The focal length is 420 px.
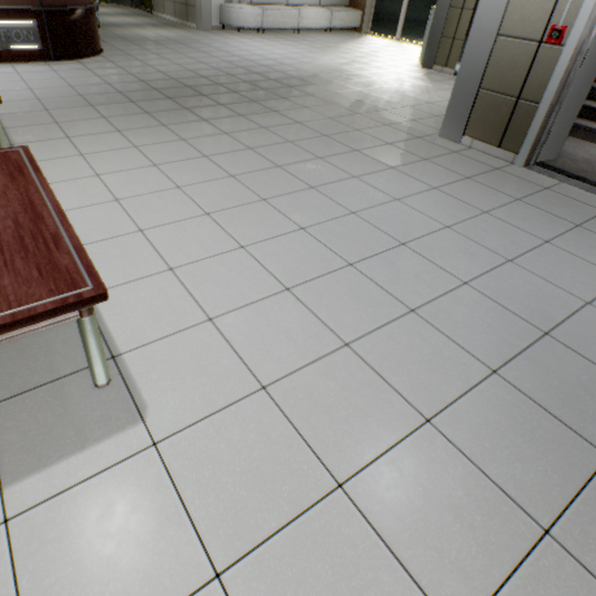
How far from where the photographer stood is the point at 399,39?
1152 cm

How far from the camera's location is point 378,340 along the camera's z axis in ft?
7.15

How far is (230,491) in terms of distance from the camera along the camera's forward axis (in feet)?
5.00

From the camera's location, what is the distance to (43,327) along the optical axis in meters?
1.42

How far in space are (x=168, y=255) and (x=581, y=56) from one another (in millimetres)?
4018

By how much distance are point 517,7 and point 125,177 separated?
3956 mm

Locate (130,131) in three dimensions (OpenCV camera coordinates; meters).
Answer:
(-1.77, -1.76, 4.11)

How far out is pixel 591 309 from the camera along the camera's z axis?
2589 mm

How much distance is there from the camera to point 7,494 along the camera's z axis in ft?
4.63

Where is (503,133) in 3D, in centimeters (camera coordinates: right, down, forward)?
(213, -175, 437)

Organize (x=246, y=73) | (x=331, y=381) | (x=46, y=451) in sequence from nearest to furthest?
(x=46, y=451)
(x=331, y=381)
(x=246, y=73)

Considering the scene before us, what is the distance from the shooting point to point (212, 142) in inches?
161

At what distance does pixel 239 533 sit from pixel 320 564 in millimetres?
269

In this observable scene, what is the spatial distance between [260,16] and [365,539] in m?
12.1

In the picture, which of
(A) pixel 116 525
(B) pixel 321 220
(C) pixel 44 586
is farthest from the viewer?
(B) pixel 321 220

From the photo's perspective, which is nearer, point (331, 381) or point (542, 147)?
point (331, 381)

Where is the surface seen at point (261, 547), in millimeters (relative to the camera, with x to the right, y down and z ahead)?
(-124, 789, 1407)

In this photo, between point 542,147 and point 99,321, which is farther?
point 542,147

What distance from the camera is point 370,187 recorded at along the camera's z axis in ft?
11.8

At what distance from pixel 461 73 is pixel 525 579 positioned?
458cm

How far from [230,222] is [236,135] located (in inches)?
73.2

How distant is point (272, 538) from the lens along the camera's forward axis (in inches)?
56.4

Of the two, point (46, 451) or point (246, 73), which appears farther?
point (246, 73)
